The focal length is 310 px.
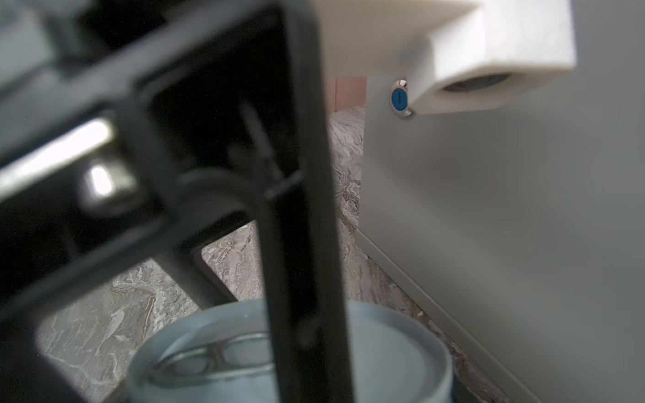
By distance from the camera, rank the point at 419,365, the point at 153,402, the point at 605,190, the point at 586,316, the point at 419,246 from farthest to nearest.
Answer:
the point at 419,246
the point at 586,316
the point at 605,190
the point at 419,365
the point at 153,402

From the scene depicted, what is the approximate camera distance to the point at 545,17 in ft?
0.246

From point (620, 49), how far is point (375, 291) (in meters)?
0.240

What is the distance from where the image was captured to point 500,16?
72mm

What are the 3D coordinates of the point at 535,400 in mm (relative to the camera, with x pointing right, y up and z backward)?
(140, -124, -232)

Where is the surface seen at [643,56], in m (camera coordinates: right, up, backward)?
(0.121, 0.052, -0.131)

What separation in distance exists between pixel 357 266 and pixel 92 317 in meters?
0.273

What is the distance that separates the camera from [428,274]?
28.2 cm

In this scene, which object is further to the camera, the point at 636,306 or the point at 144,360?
the point at 636,306

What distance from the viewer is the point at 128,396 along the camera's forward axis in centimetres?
6.8

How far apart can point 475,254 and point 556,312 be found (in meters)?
0.051

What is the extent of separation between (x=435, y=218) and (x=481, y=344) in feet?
0.314

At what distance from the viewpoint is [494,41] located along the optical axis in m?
0.072

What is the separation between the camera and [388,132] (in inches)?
10.27

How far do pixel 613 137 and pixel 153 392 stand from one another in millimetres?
192

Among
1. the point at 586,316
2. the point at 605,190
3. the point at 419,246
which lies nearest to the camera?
the point at 605,190

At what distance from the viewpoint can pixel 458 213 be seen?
0.230m

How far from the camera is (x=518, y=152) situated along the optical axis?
18.1 cm

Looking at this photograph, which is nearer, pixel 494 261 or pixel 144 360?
pixel 144 360

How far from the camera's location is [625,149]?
0.478 feet

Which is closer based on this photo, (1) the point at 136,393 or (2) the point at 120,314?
(1) the point at 136,393

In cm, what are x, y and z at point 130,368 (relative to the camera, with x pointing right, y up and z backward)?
(-5.0, -4.0, -7.6)

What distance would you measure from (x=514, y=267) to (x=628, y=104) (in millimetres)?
103
